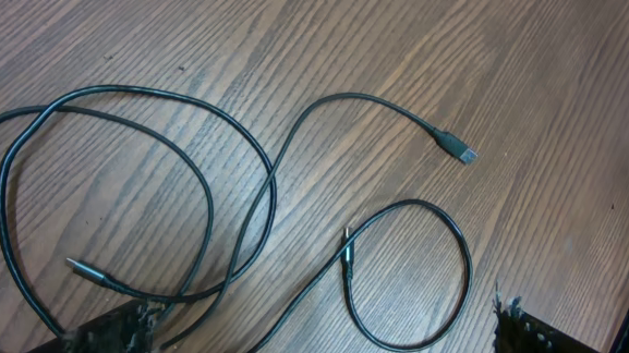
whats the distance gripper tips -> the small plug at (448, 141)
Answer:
27.4cm.
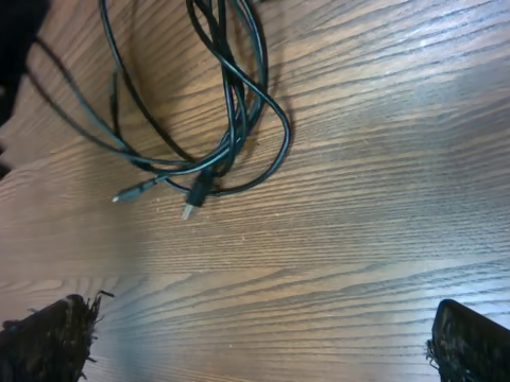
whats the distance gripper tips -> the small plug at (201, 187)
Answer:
20.6cm.
